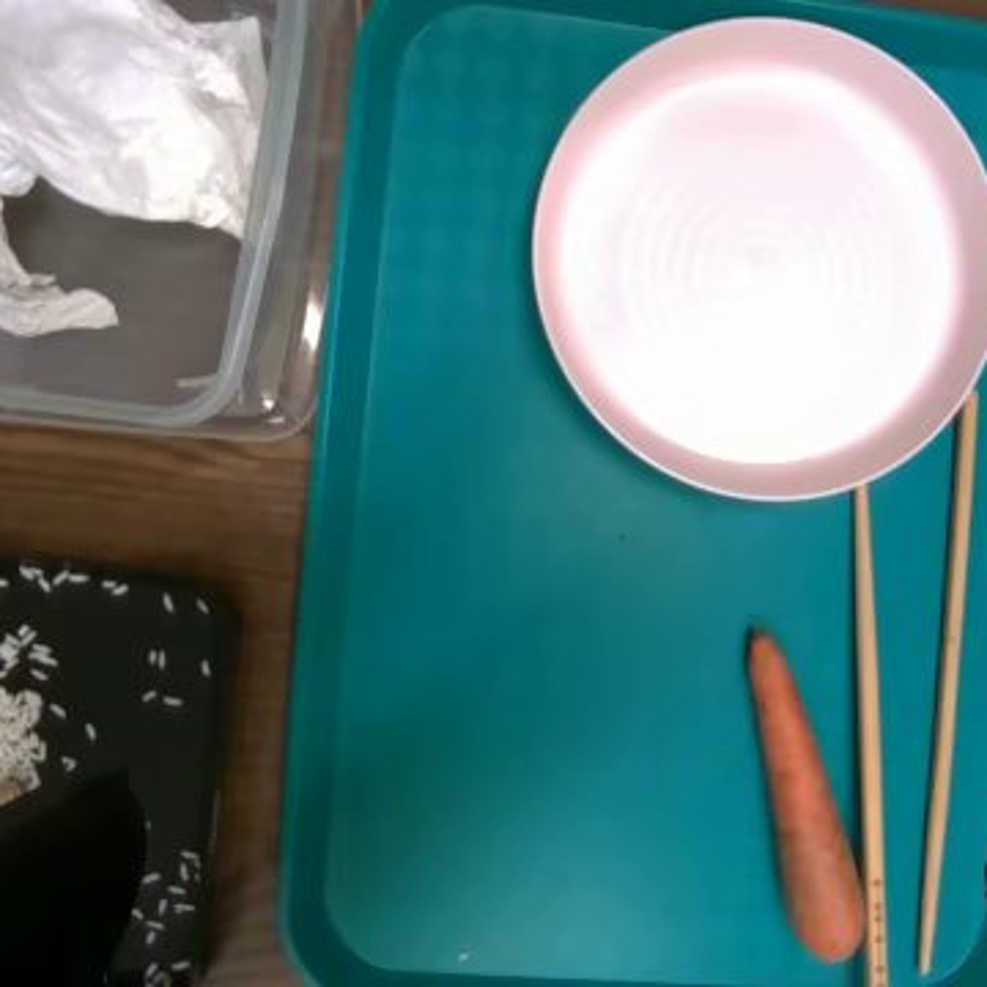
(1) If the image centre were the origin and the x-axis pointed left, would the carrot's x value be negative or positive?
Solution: negative
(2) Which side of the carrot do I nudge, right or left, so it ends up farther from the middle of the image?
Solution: left
